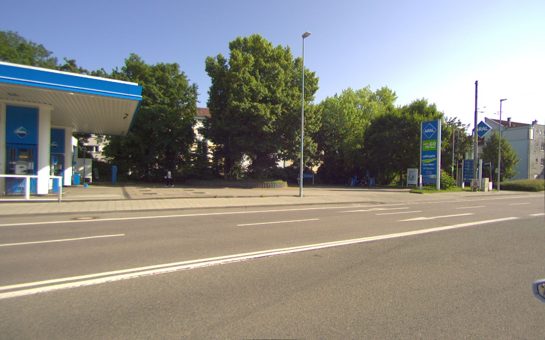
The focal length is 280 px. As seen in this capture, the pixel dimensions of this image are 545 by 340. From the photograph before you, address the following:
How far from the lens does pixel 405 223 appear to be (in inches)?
330

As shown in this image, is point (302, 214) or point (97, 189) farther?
point (97, 189)

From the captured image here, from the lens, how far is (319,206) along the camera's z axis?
42.3 feet

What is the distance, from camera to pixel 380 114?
35.9 m

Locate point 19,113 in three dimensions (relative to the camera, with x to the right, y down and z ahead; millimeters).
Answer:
(-13023, -2857, 14255)

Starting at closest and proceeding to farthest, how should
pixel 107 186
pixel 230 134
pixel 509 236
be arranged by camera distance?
1. pixel 509 236
2. pixel 107 186
3. pixel 230 134

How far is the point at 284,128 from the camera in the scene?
3290 cm

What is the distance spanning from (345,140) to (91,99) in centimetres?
3233

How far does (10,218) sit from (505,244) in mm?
13088

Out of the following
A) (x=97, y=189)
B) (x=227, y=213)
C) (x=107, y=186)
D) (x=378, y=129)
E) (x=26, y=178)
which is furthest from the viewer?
(x=378, y=129)

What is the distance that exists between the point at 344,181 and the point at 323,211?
2682 centimetres

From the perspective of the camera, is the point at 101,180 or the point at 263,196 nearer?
the point at 263,196

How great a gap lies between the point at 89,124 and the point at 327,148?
34562mm

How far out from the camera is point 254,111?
26.0 m

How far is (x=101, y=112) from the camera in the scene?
58.3 feet

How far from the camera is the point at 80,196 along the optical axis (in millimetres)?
13817

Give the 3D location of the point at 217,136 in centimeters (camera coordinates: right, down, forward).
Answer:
(-645, -389, 3149)

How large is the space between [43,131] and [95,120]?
21.7 feet

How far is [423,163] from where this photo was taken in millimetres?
28729

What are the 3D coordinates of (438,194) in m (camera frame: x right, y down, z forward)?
(13.18, 1.75, 22.50)

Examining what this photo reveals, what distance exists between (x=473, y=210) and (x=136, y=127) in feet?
124

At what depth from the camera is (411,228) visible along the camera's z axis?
296 inches

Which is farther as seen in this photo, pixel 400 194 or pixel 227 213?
pixel 400 194
